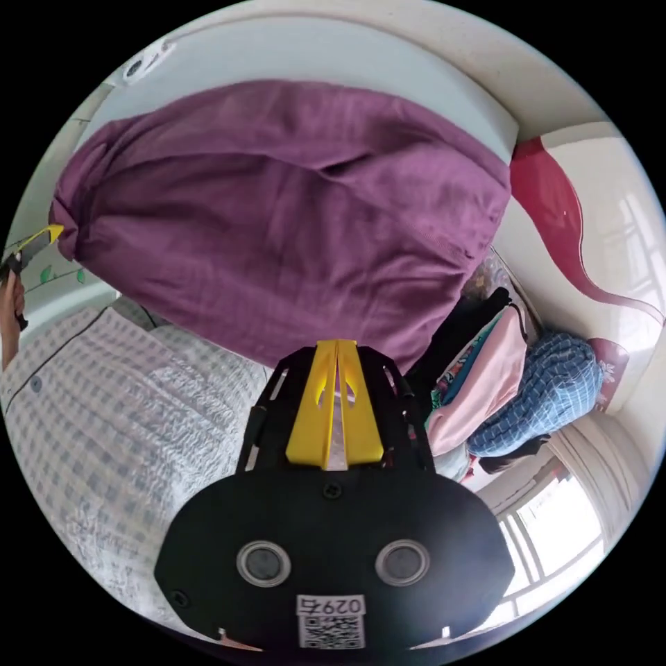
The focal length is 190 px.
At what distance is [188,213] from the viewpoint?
5.35 inches

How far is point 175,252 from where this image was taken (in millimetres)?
150
